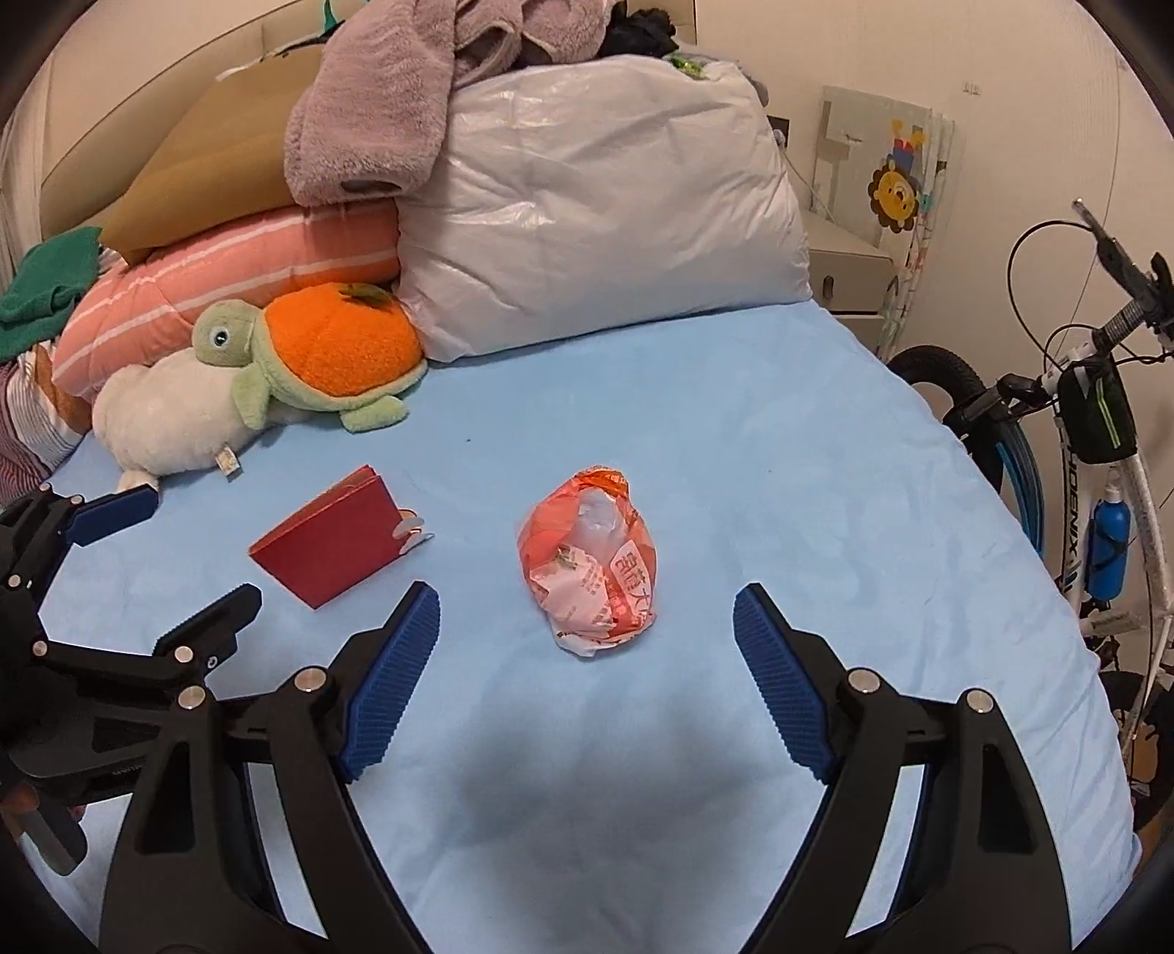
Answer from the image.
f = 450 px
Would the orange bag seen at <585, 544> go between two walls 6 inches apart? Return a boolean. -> True
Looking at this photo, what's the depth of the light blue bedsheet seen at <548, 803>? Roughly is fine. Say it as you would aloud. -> Seven inches.
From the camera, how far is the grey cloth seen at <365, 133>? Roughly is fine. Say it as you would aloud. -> Ten inches.
